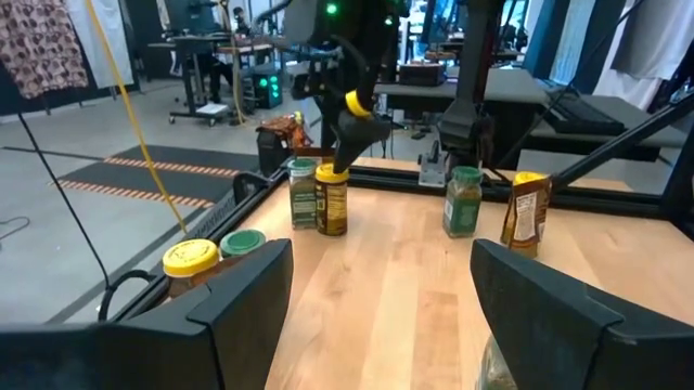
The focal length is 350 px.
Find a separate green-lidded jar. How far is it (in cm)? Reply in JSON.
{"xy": [463, 191], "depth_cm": 52.1}
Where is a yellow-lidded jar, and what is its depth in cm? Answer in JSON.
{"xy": [331, 182], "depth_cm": 51.8}
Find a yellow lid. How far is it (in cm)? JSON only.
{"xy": [191, 256], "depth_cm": 32.6}
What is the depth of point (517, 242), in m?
0.477
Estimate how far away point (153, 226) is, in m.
2.112
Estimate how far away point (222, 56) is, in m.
4.365
